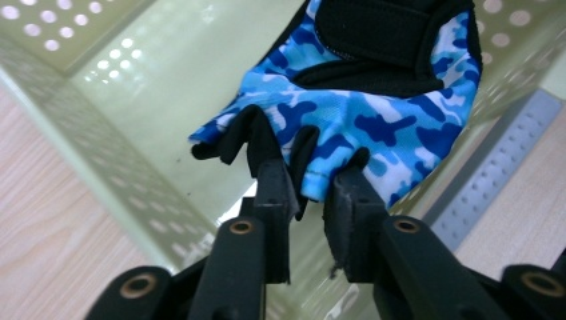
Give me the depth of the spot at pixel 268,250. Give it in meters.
0.076 m
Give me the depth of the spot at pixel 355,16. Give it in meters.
0.117 m
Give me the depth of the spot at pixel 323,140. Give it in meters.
0.095 m
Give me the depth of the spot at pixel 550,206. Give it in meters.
0.173 m
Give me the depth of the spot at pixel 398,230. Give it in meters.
0.068 m
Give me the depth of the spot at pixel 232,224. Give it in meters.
0.072 m
